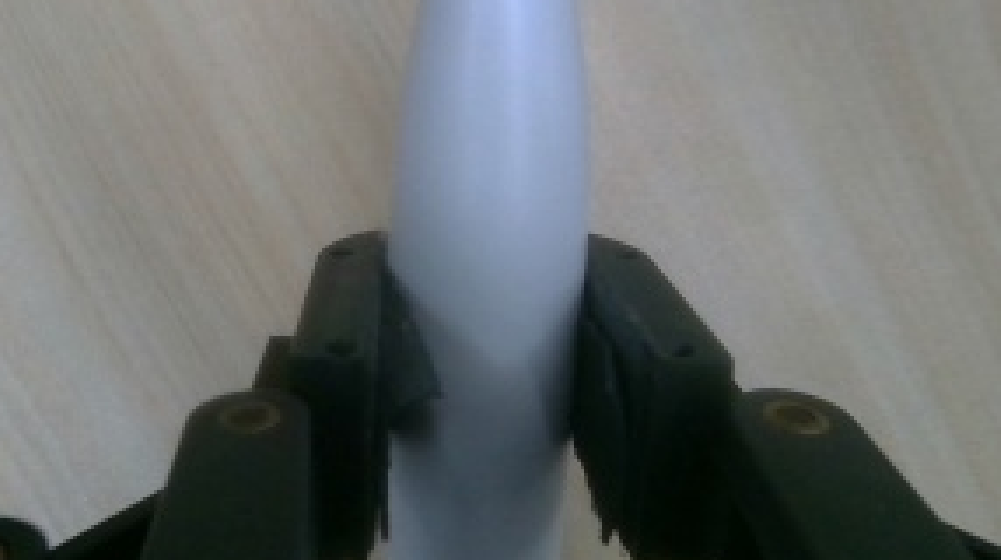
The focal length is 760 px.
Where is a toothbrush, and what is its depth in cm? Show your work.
Pixel: (491, 152)
Opposite edges: (390, 241), (586, 241)
Apparent size = 586 - 390 = 196 px
Real size ≈ 2.3 cm
Depth = focal length · real size / apparent size = 760 · 2.3 / 196 = 8.9 cm
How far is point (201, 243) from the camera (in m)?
0.144
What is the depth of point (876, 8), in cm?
14.2
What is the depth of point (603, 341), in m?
0.085
